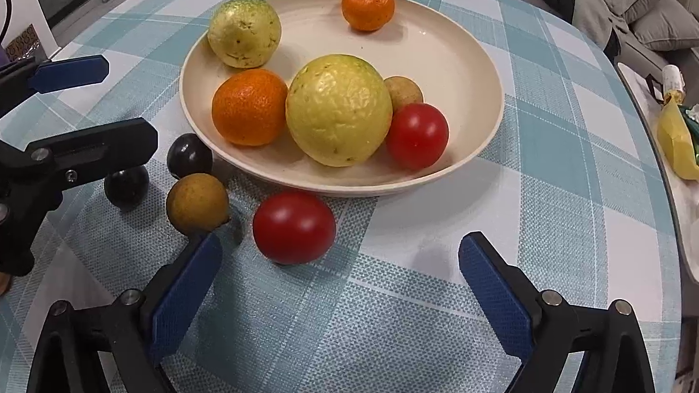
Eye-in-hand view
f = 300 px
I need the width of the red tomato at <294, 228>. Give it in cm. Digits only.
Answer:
3.3
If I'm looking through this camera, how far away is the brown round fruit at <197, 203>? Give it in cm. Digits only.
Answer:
10.6
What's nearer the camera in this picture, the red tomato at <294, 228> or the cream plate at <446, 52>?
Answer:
red tomato
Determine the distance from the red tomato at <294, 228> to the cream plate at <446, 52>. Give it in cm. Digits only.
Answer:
18.2
